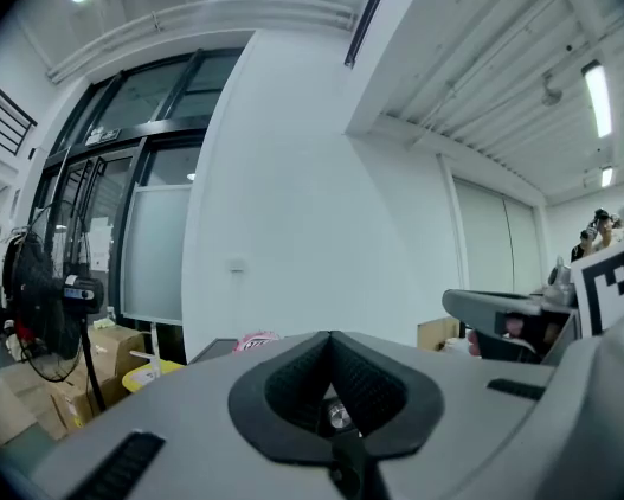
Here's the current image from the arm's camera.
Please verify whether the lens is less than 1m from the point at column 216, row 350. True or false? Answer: true
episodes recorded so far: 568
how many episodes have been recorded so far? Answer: 568 episodes
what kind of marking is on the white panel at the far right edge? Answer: black blocky squares, like a printed marker
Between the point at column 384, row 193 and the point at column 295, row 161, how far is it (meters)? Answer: 0.76m
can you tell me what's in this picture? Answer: a wide-angle view of a white-walled room with a dark gripper in front, a black fan and cardboard boxes by glass doors on the left, and people at the far right.
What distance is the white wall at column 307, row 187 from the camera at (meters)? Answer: 1.26m
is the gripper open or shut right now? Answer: closed, the tips are touching
